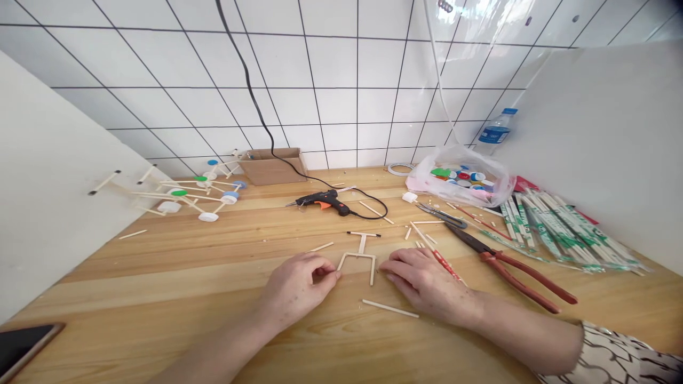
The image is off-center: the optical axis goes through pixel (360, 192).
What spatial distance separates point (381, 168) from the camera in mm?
572

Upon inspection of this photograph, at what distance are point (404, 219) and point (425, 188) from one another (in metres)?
0.133

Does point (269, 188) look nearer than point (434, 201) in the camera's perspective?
No

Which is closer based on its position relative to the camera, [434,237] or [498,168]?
[434,237]

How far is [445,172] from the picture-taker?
0.491 metres

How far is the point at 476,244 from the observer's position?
1.007 ft

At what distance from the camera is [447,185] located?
1.354ft

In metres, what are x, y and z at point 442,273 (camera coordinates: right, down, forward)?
(0.107, 0.141, 0.219)

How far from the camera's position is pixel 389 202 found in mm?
417

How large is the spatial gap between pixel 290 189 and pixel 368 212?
0.251 metres

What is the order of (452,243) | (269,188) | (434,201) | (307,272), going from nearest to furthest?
(307,272)
(452,243)
(434,201)
(269,188)

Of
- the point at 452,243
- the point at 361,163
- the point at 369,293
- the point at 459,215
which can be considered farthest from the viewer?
the point at 361,163

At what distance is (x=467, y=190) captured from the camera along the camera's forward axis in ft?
1.313

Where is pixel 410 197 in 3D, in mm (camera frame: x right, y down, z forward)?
(121, 18, 410)

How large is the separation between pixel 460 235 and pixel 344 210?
24.1 centimetres

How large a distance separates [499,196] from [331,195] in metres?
0.399

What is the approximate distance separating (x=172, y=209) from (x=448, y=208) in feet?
2.110

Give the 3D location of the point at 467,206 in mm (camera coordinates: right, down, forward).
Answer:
(261, 48, 408)

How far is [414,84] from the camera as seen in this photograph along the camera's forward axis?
398 millimetres

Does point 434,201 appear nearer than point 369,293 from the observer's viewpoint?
No

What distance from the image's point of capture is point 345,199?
426 mm

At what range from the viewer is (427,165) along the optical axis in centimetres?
43.5

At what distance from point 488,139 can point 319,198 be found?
0.539 m
